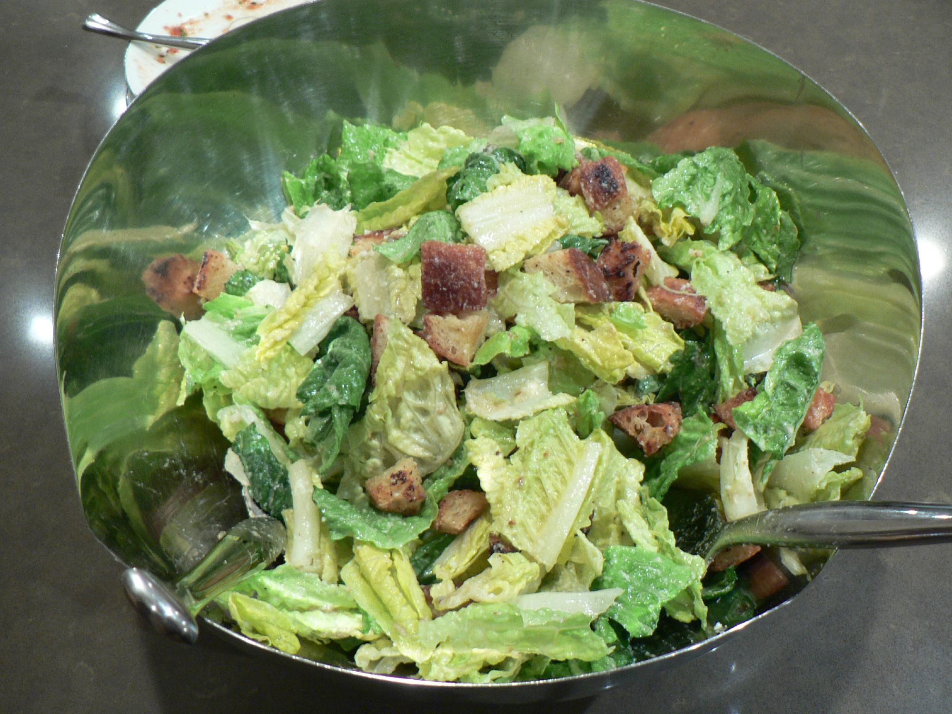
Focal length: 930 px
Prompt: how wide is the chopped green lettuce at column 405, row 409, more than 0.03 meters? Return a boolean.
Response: True

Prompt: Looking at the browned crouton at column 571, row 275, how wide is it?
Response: 0.024 meters.

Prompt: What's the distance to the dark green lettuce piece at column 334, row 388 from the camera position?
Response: 0.386 meters.

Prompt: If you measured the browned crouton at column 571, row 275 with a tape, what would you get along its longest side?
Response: 0.038 meters.

